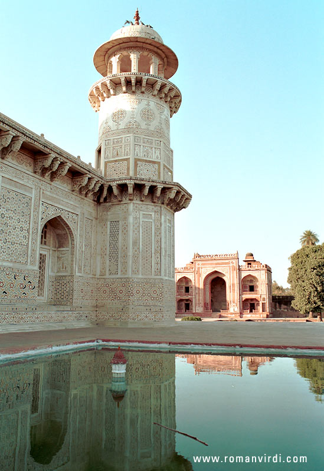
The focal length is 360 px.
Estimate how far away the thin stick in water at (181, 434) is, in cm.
244.3
